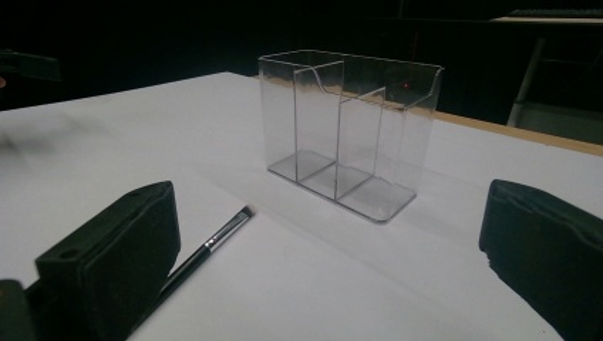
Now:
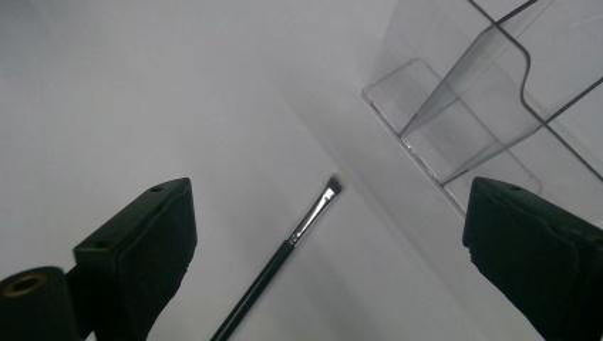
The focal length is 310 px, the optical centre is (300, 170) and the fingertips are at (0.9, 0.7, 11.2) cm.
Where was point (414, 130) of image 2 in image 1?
[308, 178]
